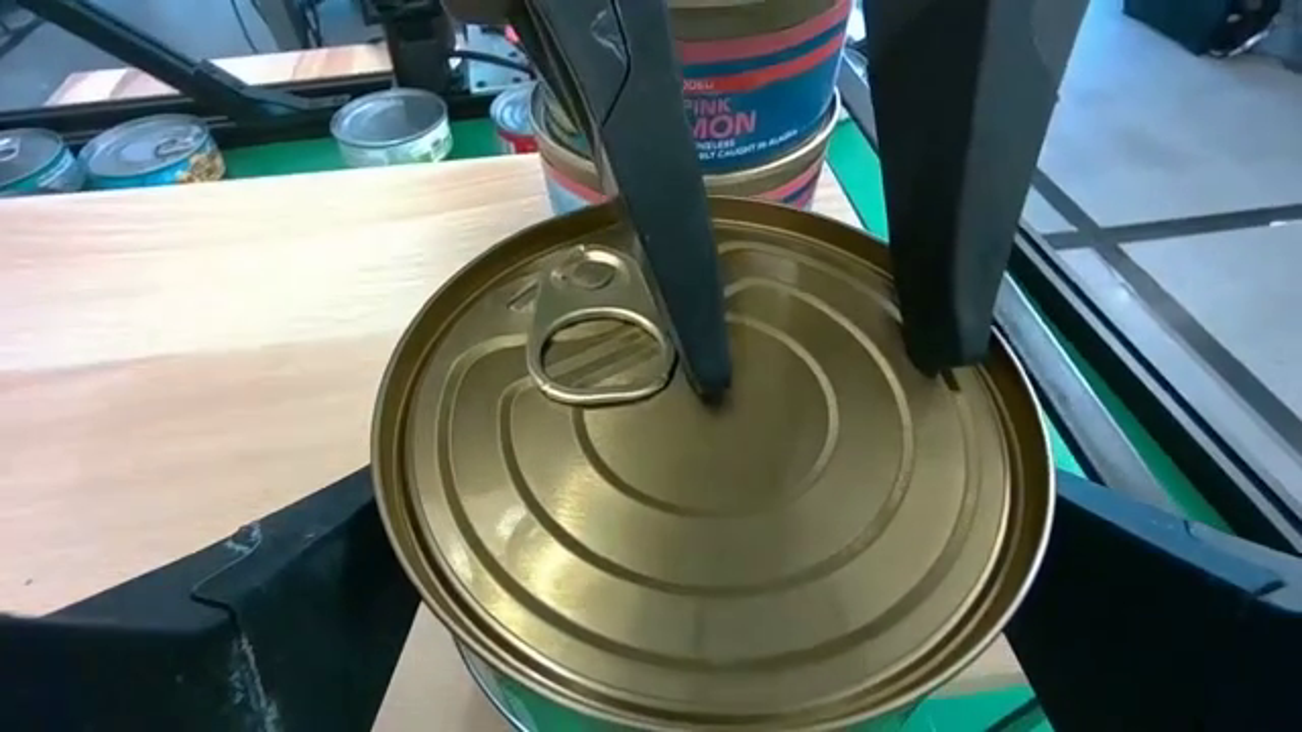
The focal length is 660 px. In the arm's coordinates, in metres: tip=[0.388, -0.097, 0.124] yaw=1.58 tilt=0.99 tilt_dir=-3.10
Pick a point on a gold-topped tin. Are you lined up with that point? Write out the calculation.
Gold-topped tin: pixel (715, 509)
Spot straight below the gripper: (713, 479)
Gap right in the picture ≈ -0.001 m
Gap up in the picture ≈ -0.017 m
Picture right, in the arm's axes = (cos(yaw), sin(yaw)) = (cos(1.58), sin(1.58)) = (-0.009, 1.000)
Picture up, in the arm's axes = (-sin(yaw), cos(yaw)) = (-1.000, -0.009)
Move = gap right · picture right + gap up · picture up = -0.001 · (-0.009, 1.000) + (-0.017) · (-1.000, -0.009) = (0.017, -0.001) m
Target = tip + move = (0.388, -0.097) + (0.017, -0.001) = (0.405, -0.098) m
Distance to move = √(0.017² + (-0.001)²) = 0.017 m
Lined up (within 0.02 m)? 0.017 < 0.02, so yes
